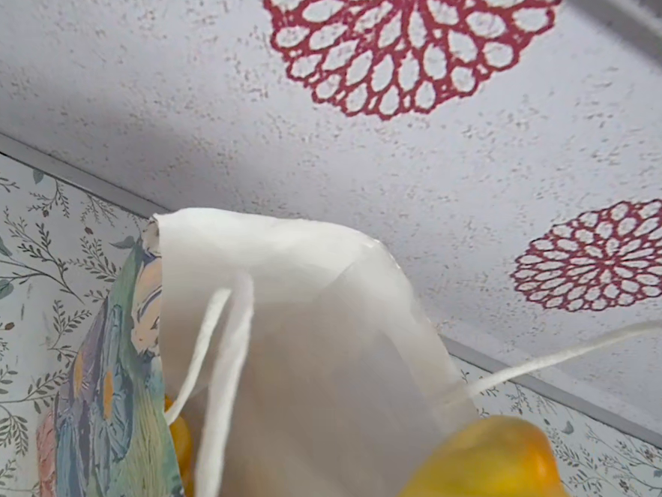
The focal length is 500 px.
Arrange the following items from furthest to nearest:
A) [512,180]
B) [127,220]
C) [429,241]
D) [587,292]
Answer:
[587,292], [429,241], [512,180], [127,220]

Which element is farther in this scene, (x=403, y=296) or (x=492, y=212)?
(x=492, y=212)

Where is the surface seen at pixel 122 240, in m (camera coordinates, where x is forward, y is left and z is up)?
(0.472, 0.207, 0.009)

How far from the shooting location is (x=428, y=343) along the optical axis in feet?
0.78

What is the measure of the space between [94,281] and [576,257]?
510mm

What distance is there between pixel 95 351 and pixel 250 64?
30.5 cm

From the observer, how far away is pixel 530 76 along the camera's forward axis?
18.92 inches

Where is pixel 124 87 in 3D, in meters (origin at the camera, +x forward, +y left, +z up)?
(0.447, 0.191, 0.141)

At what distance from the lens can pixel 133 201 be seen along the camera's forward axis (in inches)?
20.21

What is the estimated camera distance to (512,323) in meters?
0.73

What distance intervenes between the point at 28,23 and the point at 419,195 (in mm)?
401

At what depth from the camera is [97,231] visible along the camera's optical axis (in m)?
0.46

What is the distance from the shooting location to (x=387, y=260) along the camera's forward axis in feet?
0.83

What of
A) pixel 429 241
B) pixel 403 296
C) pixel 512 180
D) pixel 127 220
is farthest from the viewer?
pixel 429 241

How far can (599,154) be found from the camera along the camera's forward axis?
54.2 cm

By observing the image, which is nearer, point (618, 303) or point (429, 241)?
point (429, 241)

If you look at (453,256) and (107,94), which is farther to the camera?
(453,256)

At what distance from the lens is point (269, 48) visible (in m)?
0.44

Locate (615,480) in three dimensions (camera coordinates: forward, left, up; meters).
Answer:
(0.756, -0.344, -0.281)

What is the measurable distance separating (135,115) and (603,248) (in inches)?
19.61

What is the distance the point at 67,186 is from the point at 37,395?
8.21 inches

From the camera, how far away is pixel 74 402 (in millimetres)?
230

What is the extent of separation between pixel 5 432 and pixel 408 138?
1.385 feet
